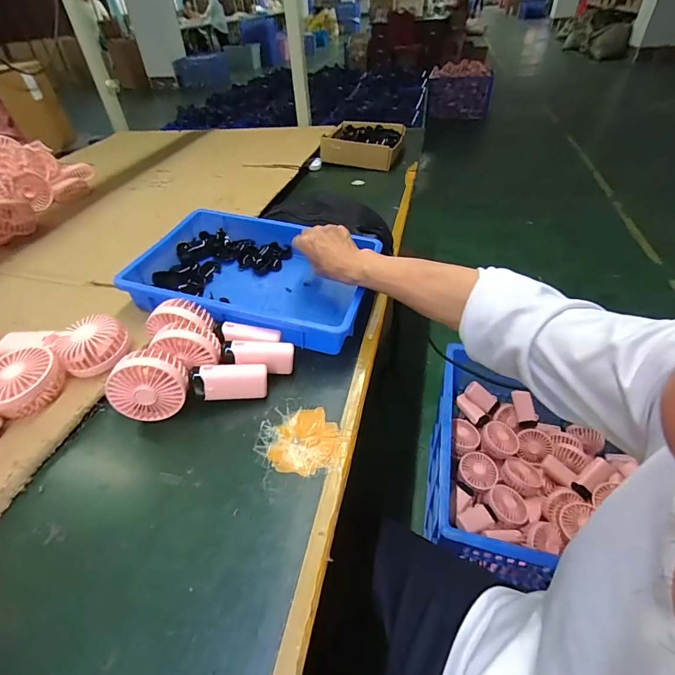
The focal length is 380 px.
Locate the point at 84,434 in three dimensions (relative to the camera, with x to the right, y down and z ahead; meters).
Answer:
(-0.310, 0.116, 0.464)

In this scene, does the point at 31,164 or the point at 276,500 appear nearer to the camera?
the point at 276,500

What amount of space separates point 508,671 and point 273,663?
222 mm

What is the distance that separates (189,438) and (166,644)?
195 mm

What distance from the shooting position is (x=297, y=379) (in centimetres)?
51.8

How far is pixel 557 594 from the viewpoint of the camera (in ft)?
1.14

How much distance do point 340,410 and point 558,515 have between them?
598 millimetres

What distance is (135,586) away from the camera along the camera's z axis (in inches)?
13.67

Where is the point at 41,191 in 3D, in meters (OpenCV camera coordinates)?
(-0.705, -0.351, 0.871)

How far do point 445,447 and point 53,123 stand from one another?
1562 mm

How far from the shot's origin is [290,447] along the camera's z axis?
17.41 inches

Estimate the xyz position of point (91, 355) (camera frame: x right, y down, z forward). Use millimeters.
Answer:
(-317, 21, 485)

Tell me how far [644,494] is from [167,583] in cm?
37.9

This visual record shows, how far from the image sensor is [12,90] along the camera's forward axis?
3.474 ft

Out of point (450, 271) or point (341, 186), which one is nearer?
point (450, 271)

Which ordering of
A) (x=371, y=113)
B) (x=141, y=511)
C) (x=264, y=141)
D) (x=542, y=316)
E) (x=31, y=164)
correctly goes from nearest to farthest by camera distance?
(x=542, y=316) < (x=141, y=511) < (x=31, y=164) < (x=264, y=141) < (x=371, y=113)

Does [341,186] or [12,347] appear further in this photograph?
[341,186]

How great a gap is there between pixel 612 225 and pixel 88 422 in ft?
7.40

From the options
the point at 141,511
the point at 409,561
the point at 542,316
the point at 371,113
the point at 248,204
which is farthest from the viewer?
the point at 371,113

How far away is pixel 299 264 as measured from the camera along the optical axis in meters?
0.67

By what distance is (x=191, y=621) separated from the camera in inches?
13.02

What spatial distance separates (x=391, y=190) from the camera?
97.1 centimetres

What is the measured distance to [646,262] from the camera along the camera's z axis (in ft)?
6.31
